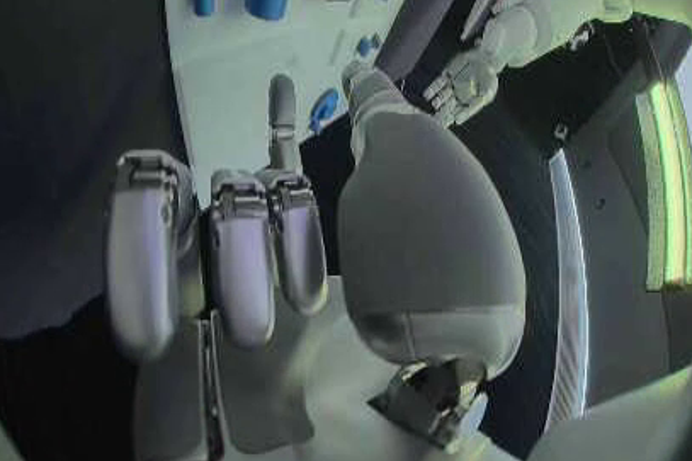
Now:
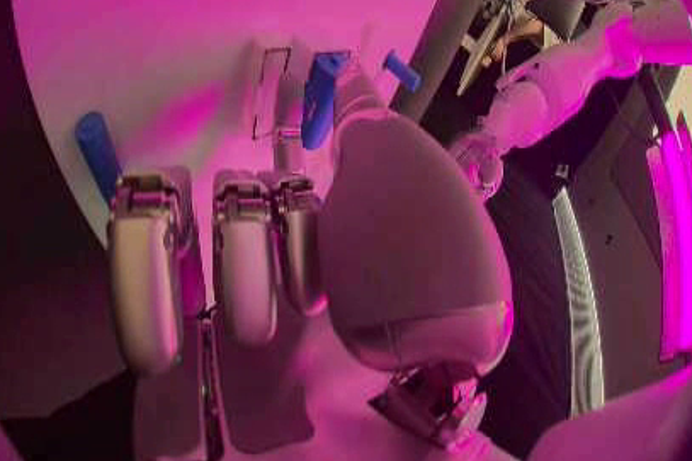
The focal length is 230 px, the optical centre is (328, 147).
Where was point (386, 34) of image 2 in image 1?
out of view
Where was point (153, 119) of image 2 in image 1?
out of view
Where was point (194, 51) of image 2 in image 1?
out of view
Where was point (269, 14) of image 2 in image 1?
out of view
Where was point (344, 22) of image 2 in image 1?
out of view
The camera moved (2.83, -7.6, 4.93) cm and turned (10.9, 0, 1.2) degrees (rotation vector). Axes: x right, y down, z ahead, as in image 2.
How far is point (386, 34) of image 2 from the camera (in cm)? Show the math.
Same point in image 1: out of view, so can't triangulate
Depth by eye: about 23.1 cm
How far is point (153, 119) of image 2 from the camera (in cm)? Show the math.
Same point in image 1: out of view, so can't triangulate
Depth by eye: about 9.8 cm
